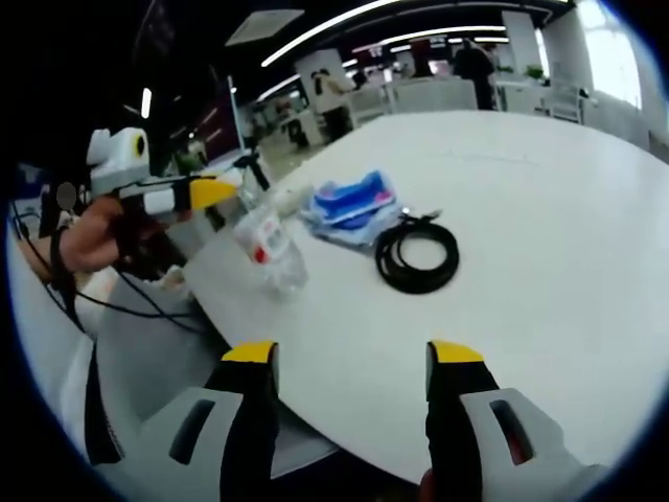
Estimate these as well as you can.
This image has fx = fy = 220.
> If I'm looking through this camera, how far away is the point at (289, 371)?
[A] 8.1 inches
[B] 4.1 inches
[A]
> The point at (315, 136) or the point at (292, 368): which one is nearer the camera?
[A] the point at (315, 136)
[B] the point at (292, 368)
[B]
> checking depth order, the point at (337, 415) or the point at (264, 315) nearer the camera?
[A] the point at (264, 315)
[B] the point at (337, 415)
[B]
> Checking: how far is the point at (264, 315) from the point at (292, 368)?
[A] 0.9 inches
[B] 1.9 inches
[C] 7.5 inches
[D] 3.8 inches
[D]
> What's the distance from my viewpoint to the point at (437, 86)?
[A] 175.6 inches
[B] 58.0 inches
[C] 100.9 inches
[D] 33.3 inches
[D]
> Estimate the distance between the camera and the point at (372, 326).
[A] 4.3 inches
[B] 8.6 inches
[B]
